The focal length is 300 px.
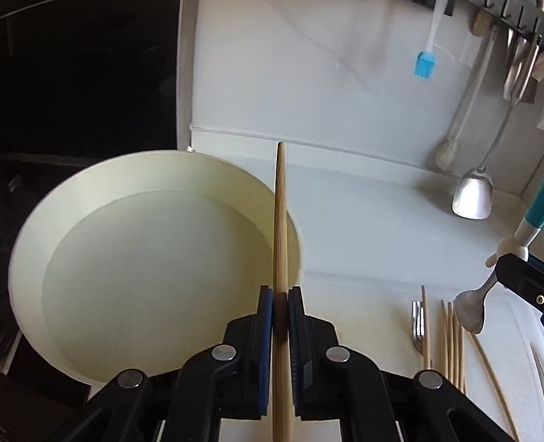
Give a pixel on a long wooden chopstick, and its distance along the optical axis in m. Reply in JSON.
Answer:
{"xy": [281, 235], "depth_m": 0.154}

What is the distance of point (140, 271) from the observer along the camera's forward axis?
28.9cm

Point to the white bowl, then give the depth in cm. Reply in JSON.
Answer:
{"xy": [50, 235], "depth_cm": 27.5}

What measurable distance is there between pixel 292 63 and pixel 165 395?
1.523ft

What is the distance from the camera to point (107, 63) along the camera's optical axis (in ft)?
1.122

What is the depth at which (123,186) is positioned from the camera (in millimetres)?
356

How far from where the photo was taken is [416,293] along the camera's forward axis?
0.332 meters

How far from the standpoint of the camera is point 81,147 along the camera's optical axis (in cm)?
43.5

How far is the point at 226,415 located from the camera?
0.204ft

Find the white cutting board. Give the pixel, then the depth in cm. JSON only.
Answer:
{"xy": [520, 333], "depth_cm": 29.2}

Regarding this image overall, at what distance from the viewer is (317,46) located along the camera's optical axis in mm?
401

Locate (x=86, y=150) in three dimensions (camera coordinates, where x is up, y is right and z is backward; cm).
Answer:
(12.2, -32.2, -43.8)

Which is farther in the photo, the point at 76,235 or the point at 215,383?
the point at 76,235

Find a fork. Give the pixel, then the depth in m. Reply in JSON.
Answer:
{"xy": [417, 328], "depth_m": 0.292}

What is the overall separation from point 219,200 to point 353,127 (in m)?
0.271

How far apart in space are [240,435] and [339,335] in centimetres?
13.8

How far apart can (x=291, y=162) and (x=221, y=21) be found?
27.1 cm

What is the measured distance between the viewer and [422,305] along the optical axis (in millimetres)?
311

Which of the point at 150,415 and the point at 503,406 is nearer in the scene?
the point at 150,415

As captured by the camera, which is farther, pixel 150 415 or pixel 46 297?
pixel 46 297

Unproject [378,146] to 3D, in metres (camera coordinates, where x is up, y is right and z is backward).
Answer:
(0.135, 0.193, -0.508)
